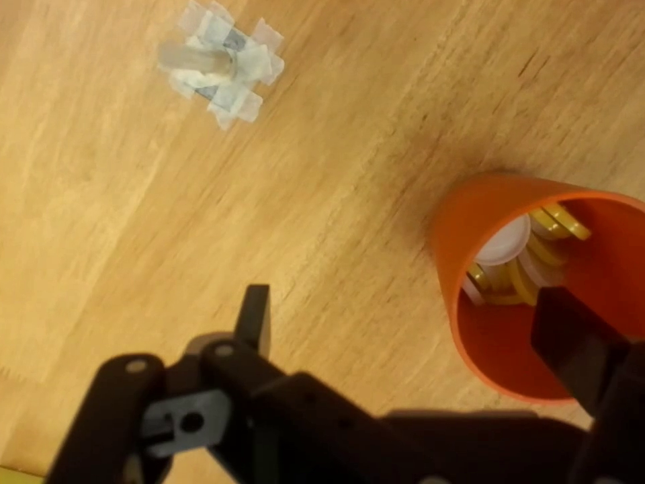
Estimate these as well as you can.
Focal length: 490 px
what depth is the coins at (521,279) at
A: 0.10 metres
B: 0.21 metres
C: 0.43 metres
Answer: B
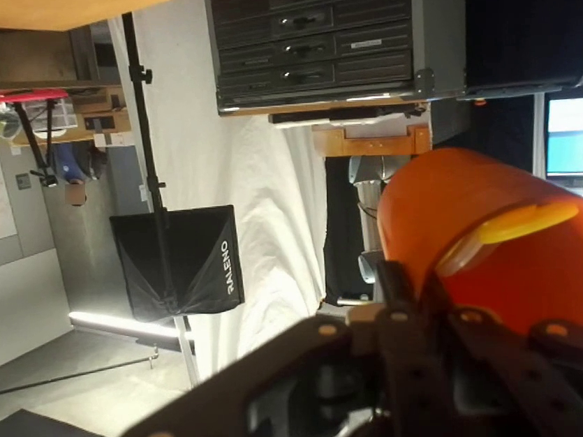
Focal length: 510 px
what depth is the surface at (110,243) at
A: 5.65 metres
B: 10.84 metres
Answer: A
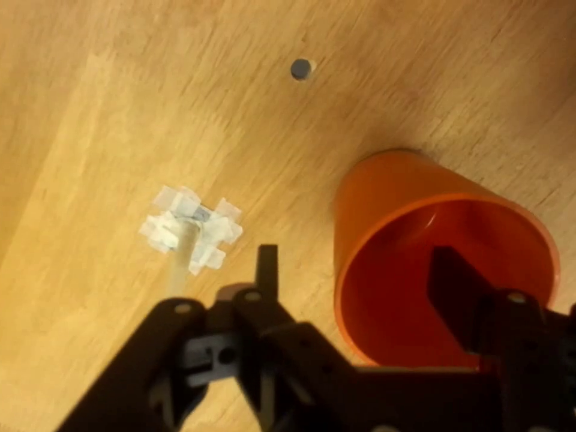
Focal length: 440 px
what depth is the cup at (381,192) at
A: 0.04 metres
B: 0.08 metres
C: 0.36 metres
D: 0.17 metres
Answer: D
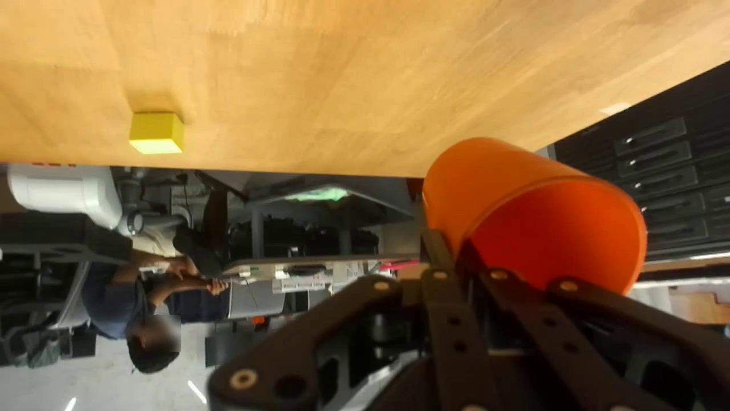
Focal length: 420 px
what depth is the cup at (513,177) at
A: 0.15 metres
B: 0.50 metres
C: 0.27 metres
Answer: A
